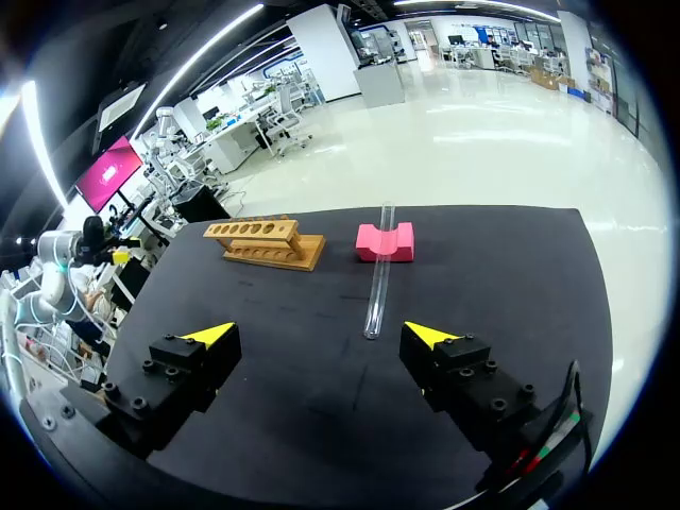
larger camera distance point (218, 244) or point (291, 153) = point (291, 153)
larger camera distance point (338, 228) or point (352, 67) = point (352, 67)
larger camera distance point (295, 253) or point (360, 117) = point (360, 117)
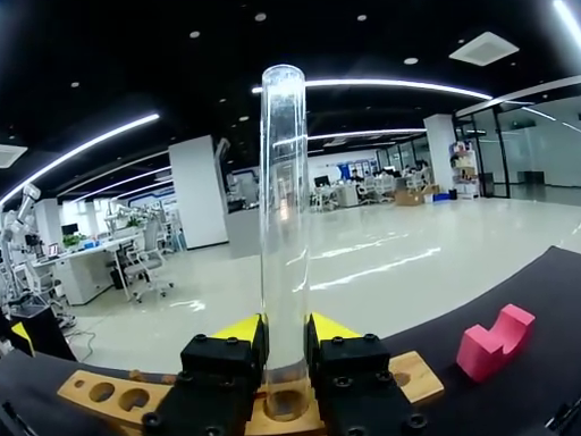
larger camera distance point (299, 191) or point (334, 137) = point (334, 137)
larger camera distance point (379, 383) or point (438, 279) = point (438, 279)
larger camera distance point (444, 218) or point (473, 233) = point (444, 218)
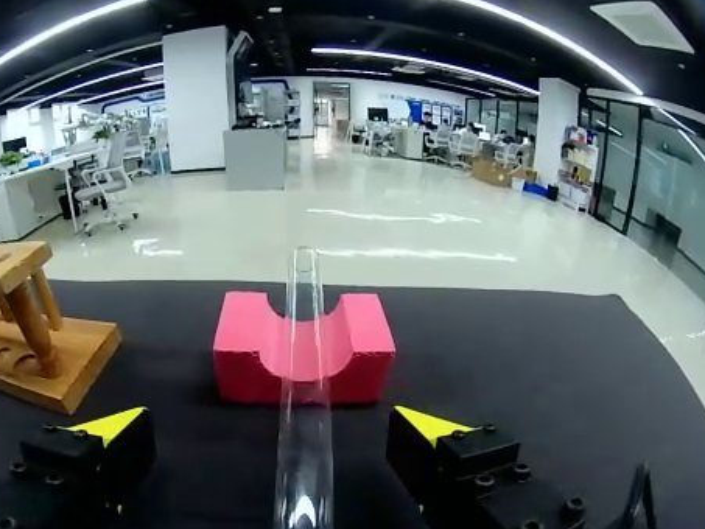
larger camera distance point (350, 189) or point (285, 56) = point (285, 56)
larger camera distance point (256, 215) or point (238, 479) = point (256, 215)
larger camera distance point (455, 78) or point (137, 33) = point (455, 78)
